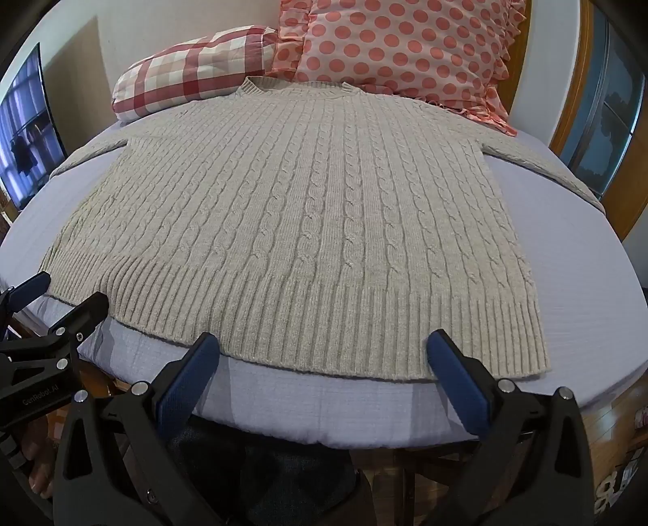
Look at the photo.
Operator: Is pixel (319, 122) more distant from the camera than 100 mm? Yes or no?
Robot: Yes.
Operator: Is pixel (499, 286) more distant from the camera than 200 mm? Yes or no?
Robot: No.
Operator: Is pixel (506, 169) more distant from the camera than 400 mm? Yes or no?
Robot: No.
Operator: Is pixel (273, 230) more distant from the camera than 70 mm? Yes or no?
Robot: Yes.
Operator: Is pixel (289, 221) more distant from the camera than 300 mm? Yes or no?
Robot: No.
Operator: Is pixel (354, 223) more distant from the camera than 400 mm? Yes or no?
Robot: No.
